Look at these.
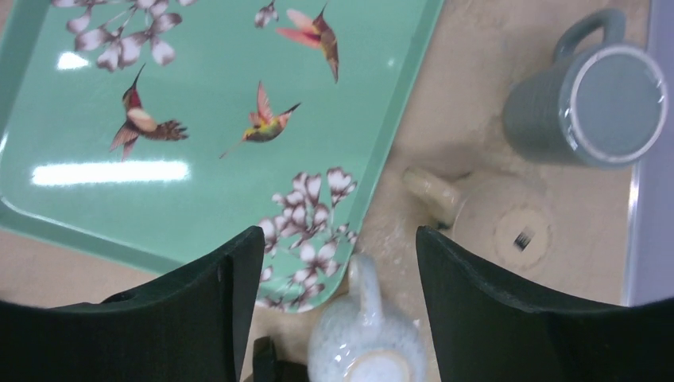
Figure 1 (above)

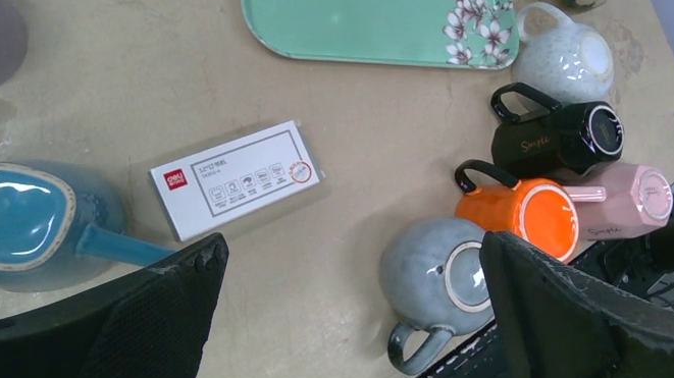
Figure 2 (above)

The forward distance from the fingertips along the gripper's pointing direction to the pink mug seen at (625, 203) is seventeen centimetres.
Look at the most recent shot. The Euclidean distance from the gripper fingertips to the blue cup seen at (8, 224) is eighteen centimetres.
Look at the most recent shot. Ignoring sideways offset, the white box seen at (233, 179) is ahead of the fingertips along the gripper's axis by thirteen centimetres.
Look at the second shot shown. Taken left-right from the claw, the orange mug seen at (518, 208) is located twelve centimetres to the right.
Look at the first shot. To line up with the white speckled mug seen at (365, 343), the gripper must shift right.
